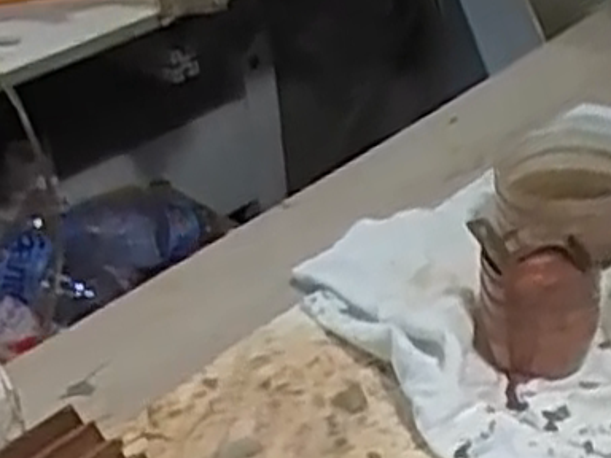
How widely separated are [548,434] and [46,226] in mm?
1463

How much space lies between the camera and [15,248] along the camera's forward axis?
1.708m

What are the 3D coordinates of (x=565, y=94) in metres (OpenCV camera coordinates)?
(0.237, -0.123, 1.038)

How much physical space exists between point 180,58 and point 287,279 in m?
0.837

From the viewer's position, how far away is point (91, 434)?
1.979ft

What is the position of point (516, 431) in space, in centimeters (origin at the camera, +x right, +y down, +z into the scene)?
(11.6, 11.1, 62.7)

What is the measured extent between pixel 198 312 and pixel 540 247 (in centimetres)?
22.8

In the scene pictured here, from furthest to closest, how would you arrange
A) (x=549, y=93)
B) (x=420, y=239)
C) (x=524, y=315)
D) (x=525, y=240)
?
(x=549, y=93), (x=420, y=239), (x=525, y=240), (x=524, y=315)

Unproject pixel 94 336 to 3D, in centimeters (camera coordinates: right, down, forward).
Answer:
(-14.0, 7.1, 75.9)

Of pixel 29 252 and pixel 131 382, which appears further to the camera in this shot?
pixel 29 252

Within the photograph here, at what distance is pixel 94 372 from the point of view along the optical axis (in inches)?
29.19

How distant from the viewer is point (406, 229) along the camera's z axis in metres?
0.859

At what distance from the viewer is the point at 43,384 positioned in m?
0.735

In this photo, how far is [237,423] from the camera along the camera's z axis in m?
0.671

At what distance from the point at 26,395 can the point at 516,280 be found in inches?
12.52

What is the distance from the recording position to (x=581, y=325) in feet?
2.144

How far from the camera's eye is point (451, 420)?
62.9cm

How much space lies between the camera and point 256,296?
2.571 ft

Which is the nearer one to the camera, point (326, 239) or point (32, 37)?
point (326, 239)

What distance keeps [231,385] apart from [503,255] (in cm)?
18.5

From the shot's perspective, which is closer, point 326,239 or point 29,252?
point 326,239

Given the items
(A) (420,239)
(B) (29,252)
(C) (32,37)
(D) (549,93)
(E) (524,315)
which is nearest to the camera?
(E) (524,315)

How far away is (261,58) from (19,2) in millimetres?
592
